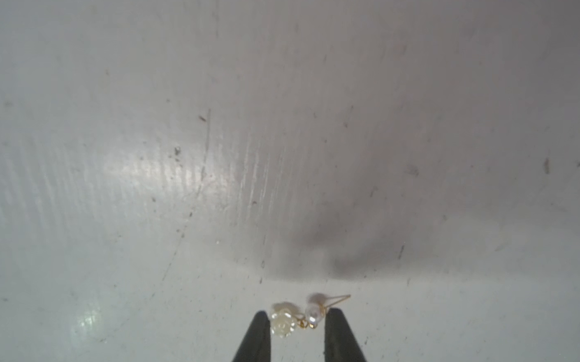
Q: the depth at the earring @ (283, 326) (cm)? Return JSON.
A: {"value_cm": 12.5}
Q: Which is nearest the camera out of the spot at (319, 95) and the spot at (460, 267)? Return JSON.
A: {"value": "spot at (319, 95)"}
Q: which is deeper the spot at (546, 163) or the spot at (136, 28)
Return JSON.
A: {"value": "spot at (546, 163)"}
Q: i need the depth for the spot at (319, 47)
Report lengths in cm. Return JSON.
A: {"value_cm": 7.4}
Q: I'd like the distance from the camera to the spot at (7, 97). Report lengths in cm. Return JSON.
A: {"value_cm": 7.2}
